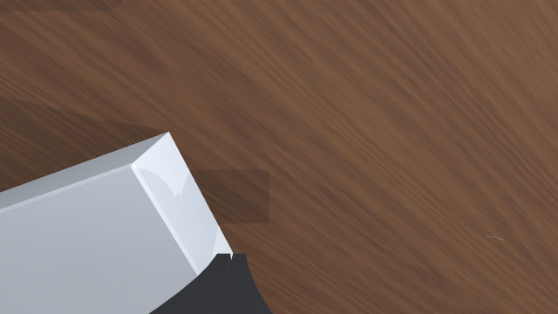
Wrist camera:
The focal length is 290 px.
range to the surface at [22, 165] (m): 0.10
line length the surface at [440, 214] to the surface at [400, 83] (m): 0.05
distance from camera to the surface at [494, 145] (m): 0.10
measured depth of the surface at [400, 83] (m): 0.09
the surface at [440, 214] camera depth (m): 0.11
3D distance between the surface at [317, 194] and the surface at [319, 243] (m): 0.02
shallower of the surface at [317, 194] and the surface at [440, 3]: surface at [440, 3]
viewer distance to the surface at [319, 243] (m): 0.11
